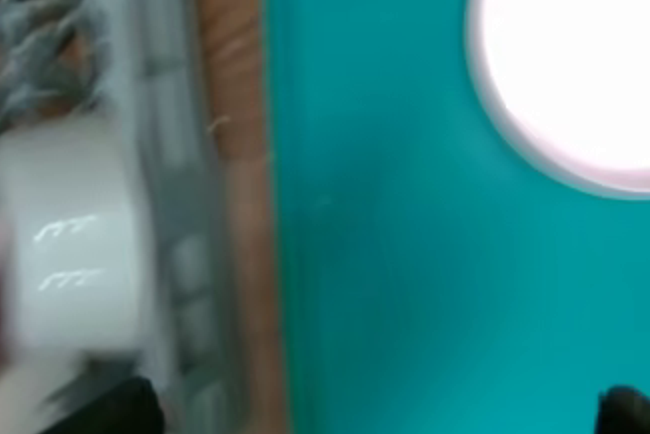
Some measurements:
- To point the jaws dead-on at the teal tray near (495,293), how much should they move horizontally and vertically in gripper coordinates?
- right by 6.6 cm and down by 15.0 cm
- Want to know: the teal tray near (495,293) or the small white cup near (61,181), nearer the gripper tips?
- the small white cup
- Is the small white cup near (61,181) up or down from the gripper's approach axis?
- down
